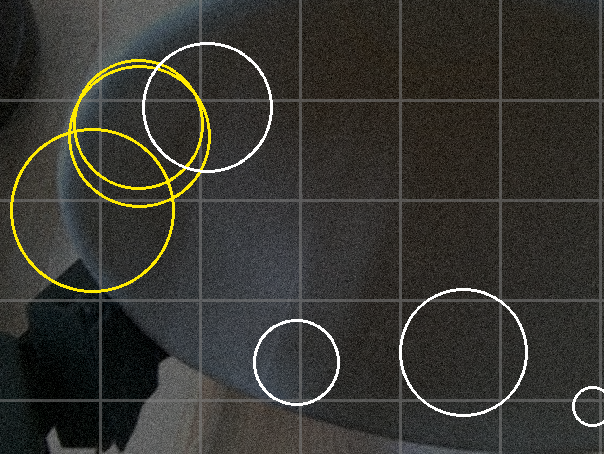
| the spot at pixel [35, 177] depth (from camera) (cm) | 16.3 |
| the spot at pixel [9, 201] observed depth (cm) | 16.0 |
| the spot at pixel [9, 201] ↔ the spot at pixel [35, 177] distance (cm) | 1.1 |
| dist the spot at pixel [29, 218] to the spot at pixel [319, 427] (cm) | 11.9 |
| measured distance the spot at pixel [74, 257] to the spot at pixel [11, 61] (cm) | 6.9 |
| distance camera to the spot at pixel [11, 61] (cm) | 16.0 |
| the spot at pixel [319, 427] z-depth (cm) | 15.3 |
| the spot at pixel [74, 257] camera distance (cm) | 15.8 |
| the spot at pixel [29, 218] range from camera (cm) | 16.0 |
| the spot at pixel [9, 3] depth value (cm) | 16.4 |
